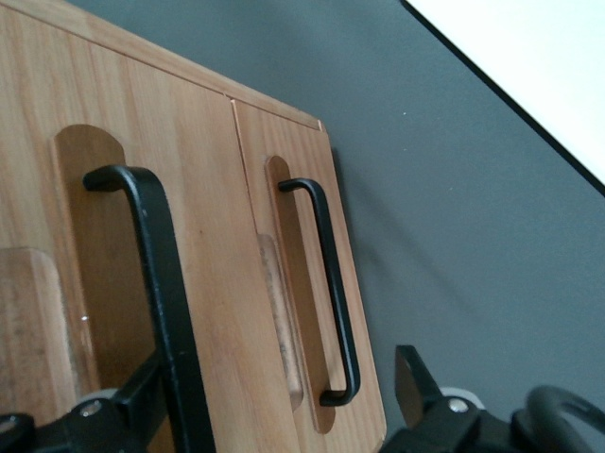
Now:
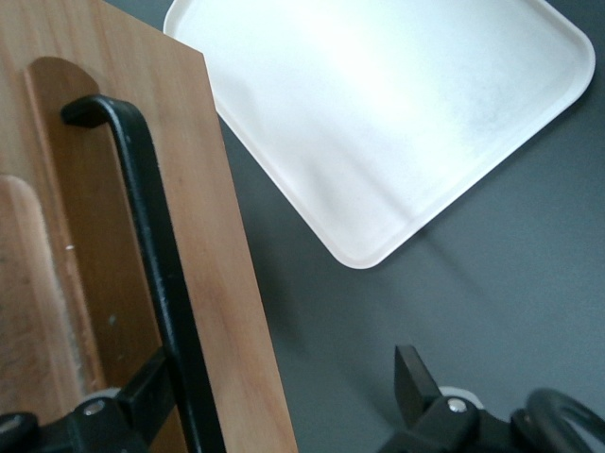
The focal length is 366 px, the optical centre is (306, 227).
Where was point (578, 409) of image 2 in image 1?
on the gripper
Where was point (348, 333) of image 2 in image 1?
out of view
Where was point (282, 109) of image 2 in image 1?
[586, 50]
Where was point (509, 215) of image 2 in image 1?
out of view
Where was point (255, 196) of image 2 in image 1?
[520, 171]
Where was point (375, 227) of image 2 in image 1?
out of view
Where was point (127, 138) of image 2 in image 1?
moved
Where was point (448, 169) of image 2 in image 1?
out of view
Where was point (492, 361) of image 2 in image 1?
out of view
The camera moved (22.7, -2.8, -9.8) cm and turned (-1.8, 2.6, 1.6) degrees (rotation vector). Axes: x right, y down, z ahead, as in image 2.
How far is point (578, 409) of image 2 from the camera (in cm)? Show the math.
In image 1: it moves with the camera, so can't triangulate
Depth ≈ 9.2 cm
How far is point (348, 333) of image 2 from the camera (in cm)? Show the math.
In image 1: out of view, so can't triangulate
Depth ≈ 38.3 cm
